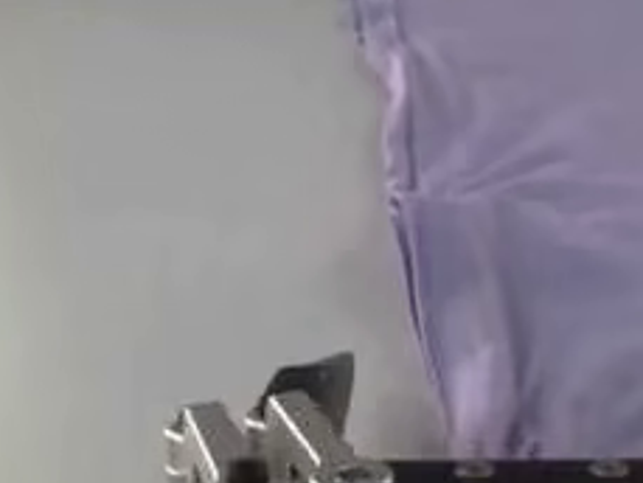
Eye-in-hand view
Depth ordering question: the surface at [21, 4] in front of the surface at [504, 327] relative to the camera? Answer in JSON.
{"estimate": false}
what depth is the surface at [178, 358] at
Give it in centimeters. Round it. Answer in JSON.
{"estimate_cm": 28}
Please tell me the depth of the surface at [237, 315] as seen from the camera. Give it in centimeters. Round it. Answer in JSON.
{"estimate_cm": 29}
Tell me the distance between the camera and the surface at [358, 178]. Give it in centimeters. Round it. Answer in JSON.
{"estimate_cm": 34}
